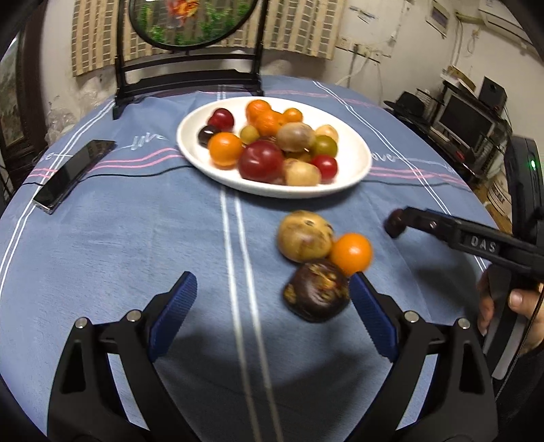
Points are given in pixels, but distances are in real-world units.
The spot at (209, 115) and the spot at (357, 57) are 119.1 cm apart.
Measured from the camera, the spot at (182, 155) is 22.0 cm away.
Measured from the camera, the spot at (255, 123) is 26.1 cm away.
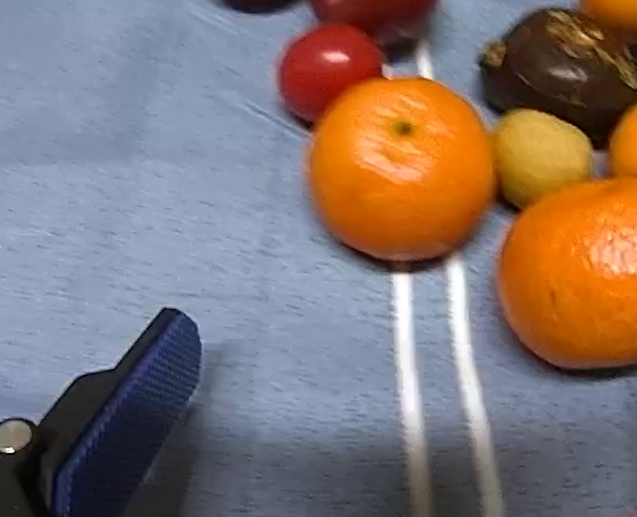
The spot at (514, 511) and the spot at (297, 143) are 10.9 cm apart.
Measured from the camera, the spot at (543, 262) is 10.6 cm away.
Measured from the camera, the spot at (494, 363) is 12.9 cm away.
